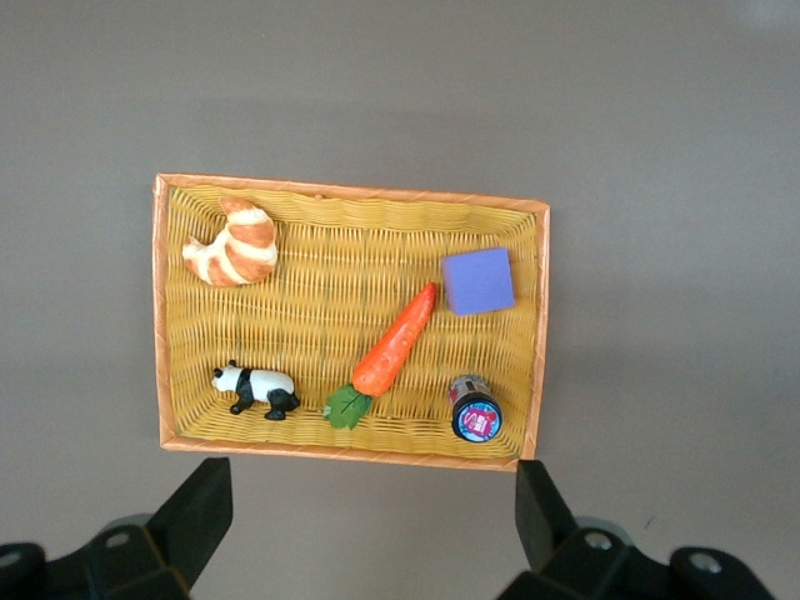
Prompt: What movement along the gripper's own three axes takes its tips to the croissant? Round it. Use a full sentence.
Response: For the jaws to reach the croissant, they need to travel 0.15 meters left, 0.09 meters up and 0.34 meters forward.

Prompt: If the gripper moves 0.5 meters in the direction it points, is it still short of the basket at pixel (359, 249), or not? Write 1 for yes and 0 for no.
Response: 0

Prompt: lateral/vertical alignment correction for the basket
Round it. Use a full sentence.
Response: The planar move that aligns the end effector with the basket is 0.04 meters left and 0.09 meters up.

